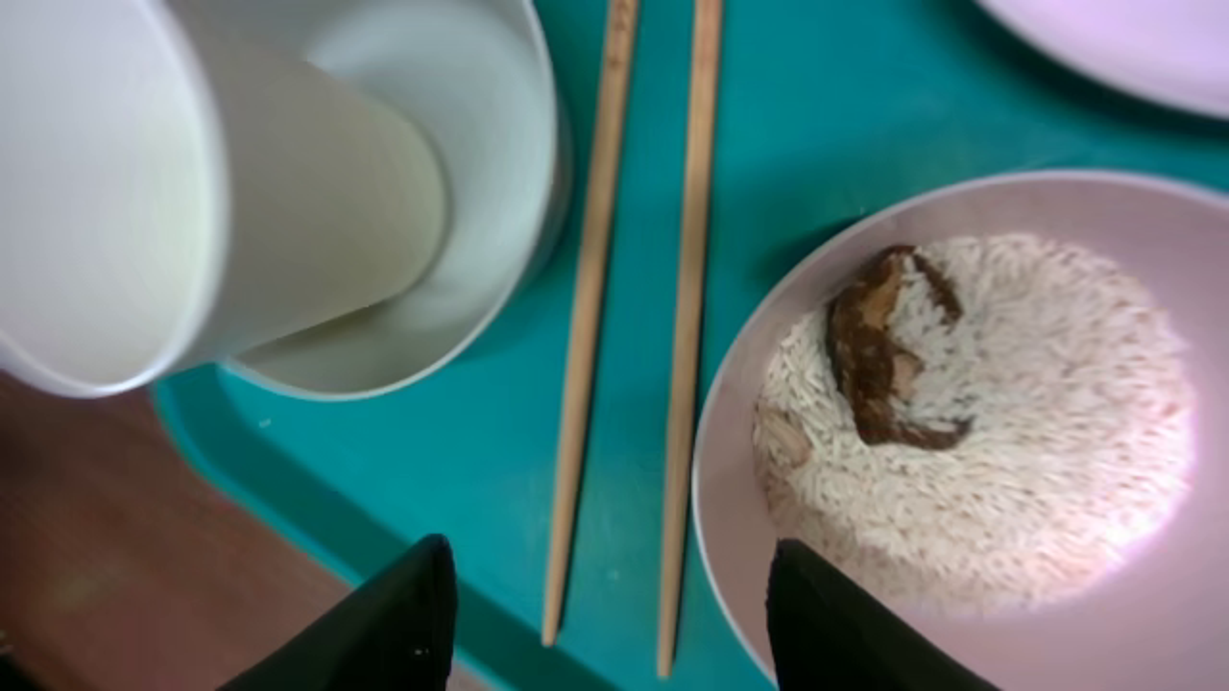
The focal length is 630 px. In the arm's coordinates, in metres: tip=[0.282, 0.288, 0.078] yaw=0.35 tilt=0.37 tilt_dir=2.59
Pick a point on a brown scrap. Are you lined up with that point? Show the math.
Brown scrap: pixel (884, 356)
Where the gripper would land: (677, 431)
Offset right in the picture ~ 0.046 m
Offset up in the picture ~ 0.027 m
Picture right, in the arm's axes = (cos(yaw), sin(yaw)) = (cos(0.35), sin(0.35)) = (0.939, 0.343)
Picture up, in the arm's axes = (-sin(yaw), cos(yaw)) = (-0.343, 0.939)
Move = offset right * picture right + offset up * picture up = 0.046 * (0.939, 0.343) + 0.027 * (-0.343, 0.939) = (0.034, 0.041) m
New position = tip + move = (0.282, 0.288) + (0.034, 0.041) = (0.316, 0.329) m
Length of the move = sqrt(0.034**2 + 0.041**2) = 0.053 m
Lined up (within 0.02 m)? 0.053 >= 0.02, so no
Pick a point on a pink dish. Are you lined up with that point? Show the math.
Pink dish: pixel (1172, 242)
Where the gripper would land: (677, 431)
Offset right in the picture ~ 0.093 m
Offset up in the picture ~ 0.050 m
Picture right, in the arm's axes = (cos(yaw), sin(yaw)) = (cos(0.35), sin(0.35)) = (0.939, 0.343)
Picture up, in the arm's axes = (-sin(yaw), cos(yaw)) = (-0.343, 0.939)
Move = offset right * picture right + offset up * picture up = 0.093 * (0.939, 0.343) + 0.050 * (-0.343, 0.939) = (0.070, 0.079) m
New position = tip + move = (0.282, 0.288) + (0.070, 0.079) = (0.352, 0.367) m
Length of the move = sqrt(0.070**2 + 0.079**2) = 0.106 m
Lined up (within 0.02 m)? 0.106 >= 0.02, so no
